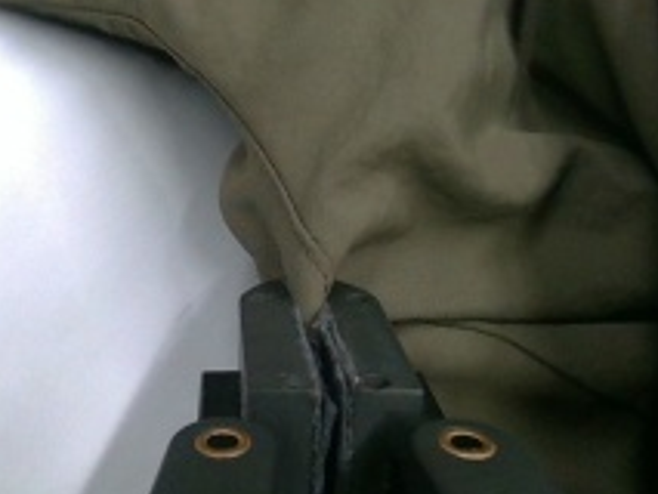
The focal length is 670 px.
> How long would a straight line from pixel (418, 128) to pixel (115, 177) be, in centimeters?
about 6.4 centimeters
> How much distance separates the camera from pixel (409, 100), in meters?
about 0.128 meters
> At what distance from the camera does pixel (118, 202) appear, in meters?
about 0.138 meters
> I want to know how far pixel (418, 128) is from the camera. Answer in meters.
about 0.128 meters
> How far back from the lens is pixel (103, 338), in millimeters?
about 123 millimeters
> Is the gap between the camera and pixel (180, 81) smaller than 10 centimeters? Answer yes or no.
no
